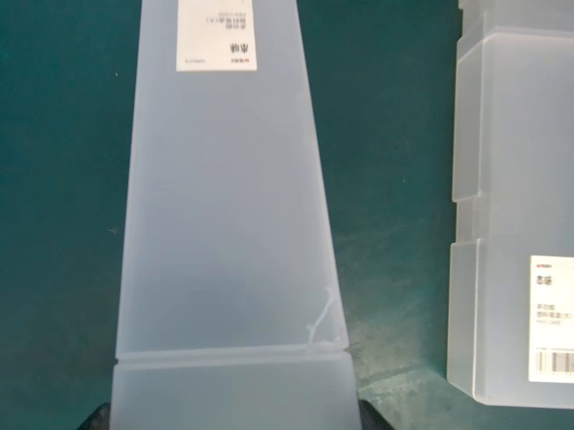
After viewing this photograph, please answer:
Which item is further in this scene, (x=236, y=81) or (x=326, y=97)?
(x=326, y=97)

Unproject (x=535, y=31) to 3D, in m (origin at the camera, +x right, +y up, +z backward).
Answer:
(0.117, 0.083, -0.169)

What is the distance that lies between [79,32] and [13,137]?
6.3cm

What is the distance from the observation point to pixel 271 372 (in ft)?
0.278

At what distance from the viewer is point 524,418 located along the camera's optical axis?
6.98 inches

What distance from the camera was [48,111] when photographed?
142 mm

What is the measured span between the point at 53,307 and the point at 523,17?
0.270 metres

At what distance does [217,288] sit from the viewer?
9.3cm

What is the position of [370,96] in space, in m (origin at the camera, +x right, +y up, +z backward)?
(0.043, 0.060, -0.174)

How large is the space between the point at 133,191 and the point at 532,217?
0.182 meters

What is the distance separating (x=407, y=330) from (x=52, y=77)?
8.95 inches

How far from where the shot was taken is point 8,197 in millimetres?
134

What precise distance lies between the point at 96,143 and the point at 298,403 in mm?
148

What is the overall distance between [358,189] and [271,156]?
7.1cm

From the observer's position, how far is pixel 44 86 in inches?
5.59

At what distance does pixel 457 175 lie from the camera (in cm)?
17.6

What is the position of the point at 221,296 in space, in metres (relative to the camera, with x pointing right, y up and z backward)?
(-0.021, -0.025, -0.092)

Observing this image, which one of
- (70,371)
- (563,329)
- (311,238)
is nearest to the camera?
(311,238)

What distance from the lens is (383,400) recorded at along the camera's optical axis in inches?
6.41

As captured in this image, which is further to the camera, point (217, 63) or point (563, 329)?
point (563, 329)

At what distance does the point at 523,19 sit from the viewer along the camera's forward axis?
16.8cm

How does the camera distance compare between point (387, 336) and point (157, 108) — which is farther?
point (387, 336)

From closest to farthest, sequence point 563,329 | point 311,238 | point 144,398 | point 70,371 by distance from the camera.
1. point 144,398
2. point 311,238
3. point 70,371
4. point 563,329
